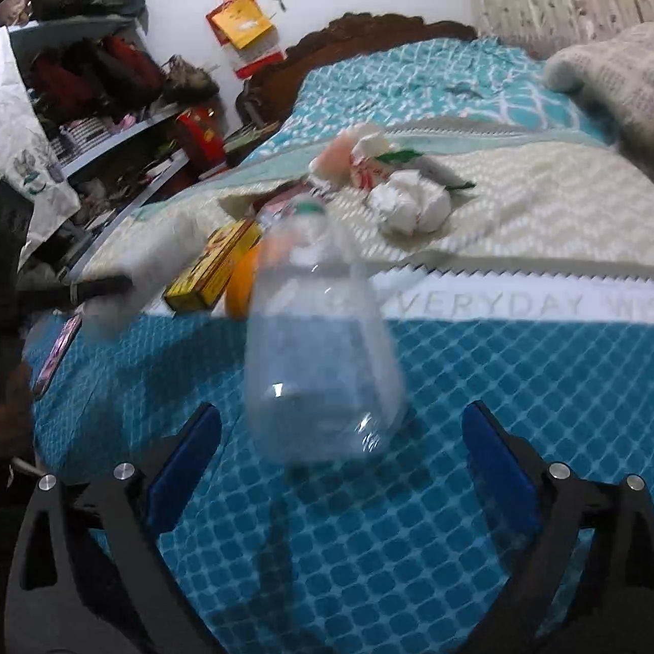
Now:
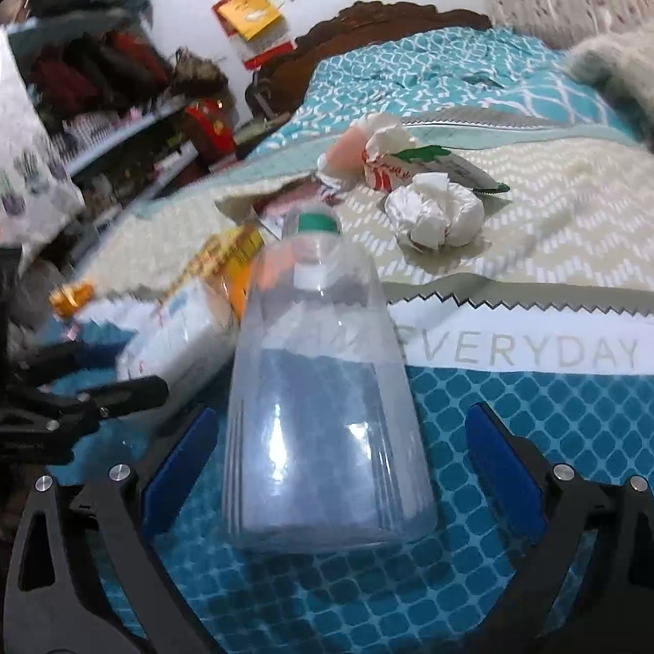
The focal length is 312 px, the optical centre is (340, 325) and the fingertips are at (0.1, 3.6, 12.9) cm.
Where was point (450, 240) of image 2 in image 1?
[421, 226]
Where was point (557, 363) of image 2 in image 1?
[508, 312]
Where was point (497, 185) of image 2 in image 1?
[464, 182]
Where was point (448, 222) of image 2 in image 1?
[419, 210]
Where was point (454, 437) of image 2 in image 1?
[424, 367]
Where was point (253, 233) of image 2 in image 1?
[254, 226]
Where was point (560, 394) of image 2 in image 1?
[511, 334]
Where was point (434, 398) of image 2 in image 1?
[407, 340]
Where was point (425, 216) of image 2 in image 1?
[400, 205]
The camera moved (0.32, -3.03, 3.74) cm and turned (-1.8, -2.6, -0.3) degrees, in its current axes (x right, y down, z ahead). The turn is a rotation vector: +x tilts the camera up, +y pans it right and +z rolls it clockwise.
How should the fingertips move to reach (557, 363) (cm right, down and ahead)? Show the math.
Same point in image 1: (508, 312)
Lens distortion: too large to triangulate
Depth ~ 12.2 cm
Right of the camera ~ 10.3 cm
Down from the camera ~ 1.8 cm
From the fingertips = (right, down, depth) - fingertips = (10.3, 1.8, 12.2) - (0.1, 3.6, 12.9) = (10.2, -1.8, -0.7) cm
If I closed now, would that point be between the fingertips? no
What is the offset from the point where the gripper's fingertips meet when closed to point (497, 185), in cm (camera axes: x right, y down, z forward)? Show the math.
Same point in image 1: (464, 182)
Lens distortion: noticeable, but triangulation still works here
Without the rotation = (464, 182) rotated by (1.8, 2.6, 0.3) degrees = (484, 168)
Disparity in y = 168 - 185 = -17 px
Pixels from centre = 168 - 325 = -157 px
Depth = (focal length * move down - pixels from centre * move ahead) / disparity = (312 * (-3.03) - (-157) * 3.74) / (-17) = (-945.36 - (-587.18)) / (-17) = -358.18 / (-17) = 21.1 cm
Right of the camera ~ 12.6 cm
Down from the camera ~ -11.3 cm
From the fingertips = (right, down, depth) - fingertips = (12.6, -11.3, 21.1) - (0.1, 3.6, 12.9) = (12.5, -14.9, 8.2) cm
If I closed now, would that point be between the fingertips? no
